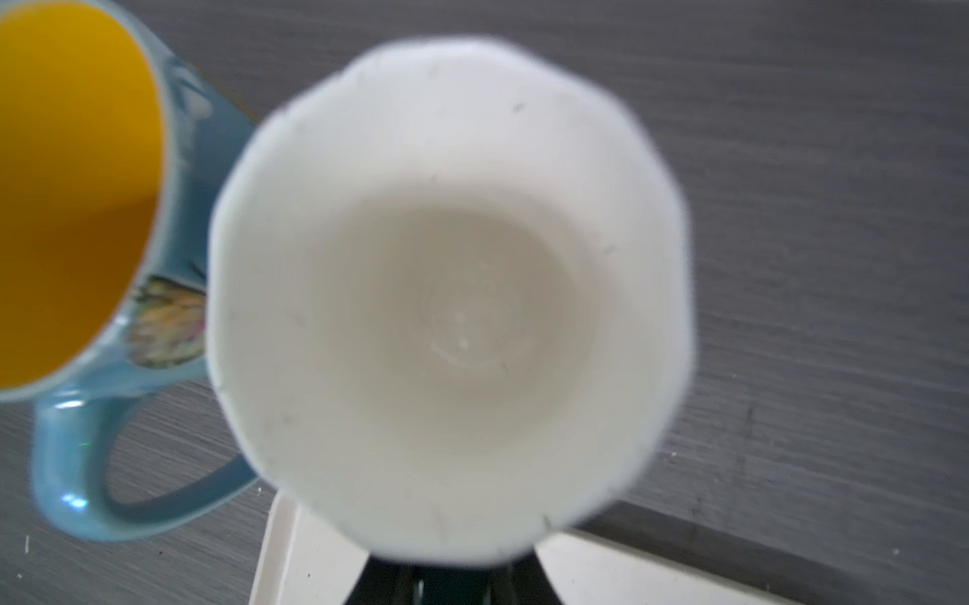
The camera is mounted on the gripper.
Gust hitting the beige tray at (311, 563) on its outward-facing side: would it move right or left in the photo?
Right.
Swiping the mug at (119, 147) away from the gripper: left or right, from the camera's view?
Left.
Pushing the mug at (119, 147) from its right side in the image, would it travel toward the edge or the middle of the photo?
The edge.
